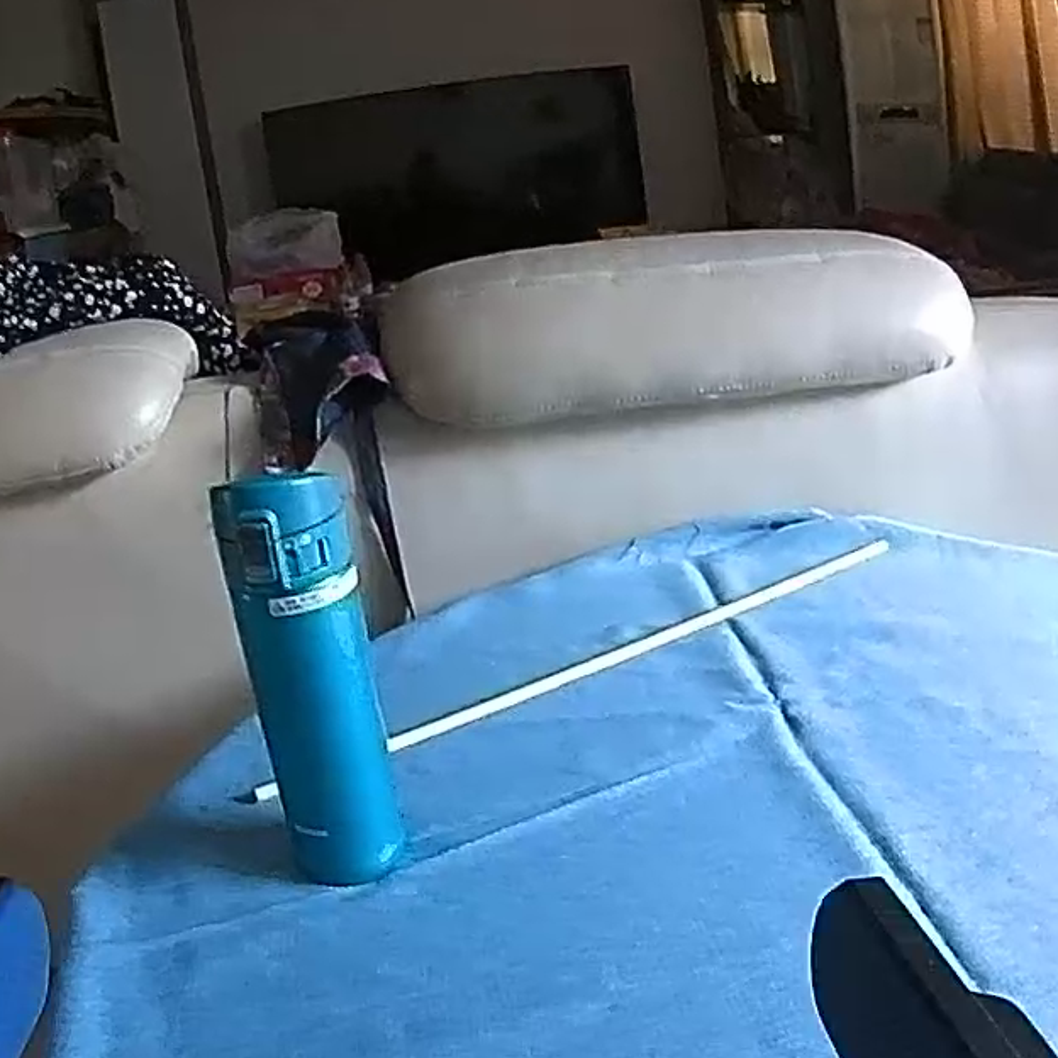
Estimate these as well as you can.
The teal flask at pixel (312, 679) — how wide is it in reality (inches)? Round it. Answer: roughly 2 in
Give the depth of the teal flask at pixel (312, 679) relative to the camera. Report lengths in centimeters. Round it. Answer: roughly 50 cm
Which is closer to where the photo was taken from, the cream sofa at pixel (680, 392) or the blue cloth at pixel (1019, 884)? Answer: the blue cloth
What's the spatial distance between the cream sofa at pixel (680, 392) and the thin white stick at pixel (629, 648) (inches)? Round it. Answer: roughly 9 in
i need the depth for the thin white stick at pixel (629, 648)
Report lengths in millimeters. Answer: roughly 737 mm
